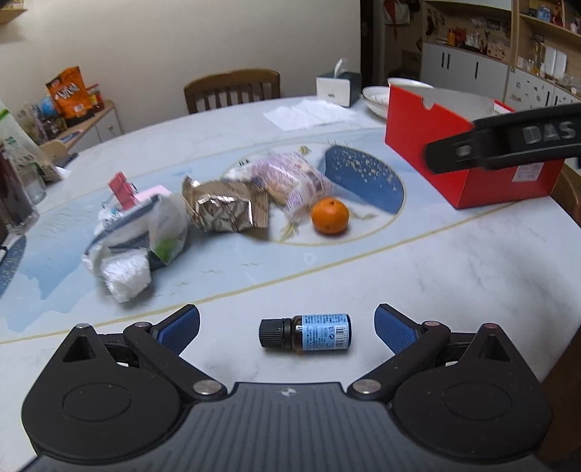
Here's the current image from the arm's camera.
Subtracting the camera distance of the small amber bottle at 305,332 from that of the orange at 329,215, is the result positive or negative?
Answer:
Positive.
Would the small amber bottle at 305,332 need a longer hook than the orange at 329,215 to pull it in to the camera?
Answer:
No.
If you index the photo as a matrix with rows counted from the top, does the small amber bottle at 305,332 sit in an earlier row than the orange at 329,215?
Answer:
No.
